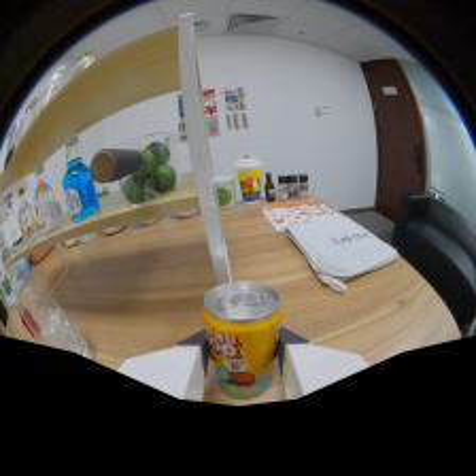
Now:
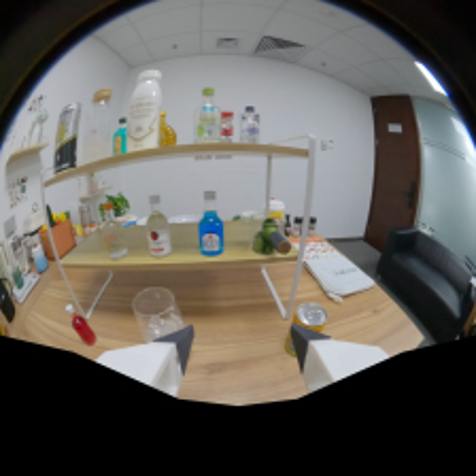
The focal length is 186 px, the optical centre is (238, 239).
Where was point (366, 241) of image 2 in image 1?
[378, 211]
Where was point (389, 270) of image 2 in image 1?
[406, 241]
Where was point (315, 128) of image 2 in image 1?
[306, 95]
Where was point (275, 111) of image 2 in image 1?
[259, 82]
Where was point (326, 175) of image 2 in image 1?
[325, 142]
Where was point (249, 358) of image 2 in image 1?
hidden
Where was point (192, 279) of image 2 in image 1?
[131, 265]
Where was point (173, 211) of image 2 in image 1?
hidden
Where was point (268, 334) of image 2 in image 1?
hidden
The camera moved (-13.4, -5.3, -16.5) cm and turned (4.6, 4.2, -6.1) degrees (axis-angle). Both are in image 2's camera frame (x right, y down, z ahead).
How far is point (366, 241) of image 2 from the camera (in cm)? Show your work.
Match in image 1: (378, 211)
Lens distortion: too large to triangulate
Estimated depth ≈ 258.6 cm
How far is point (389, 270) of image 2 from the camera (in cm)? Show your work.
Match in image 1: (406, 241)
Lens distortion: too large to triangulate
Estimated depth ≈ 140.1 cm
